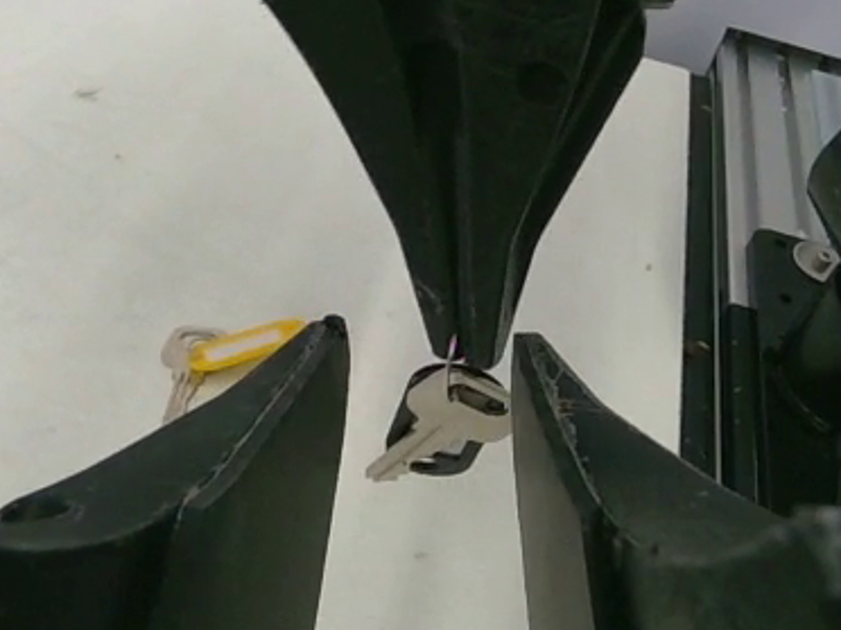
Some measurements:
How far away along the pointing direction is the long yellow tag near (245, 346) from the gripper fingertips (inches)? about 4.2 inches
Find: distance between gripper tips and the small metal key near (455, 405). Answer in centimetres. about 4.5 centimetres
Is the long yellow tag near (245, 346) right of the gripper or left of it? left
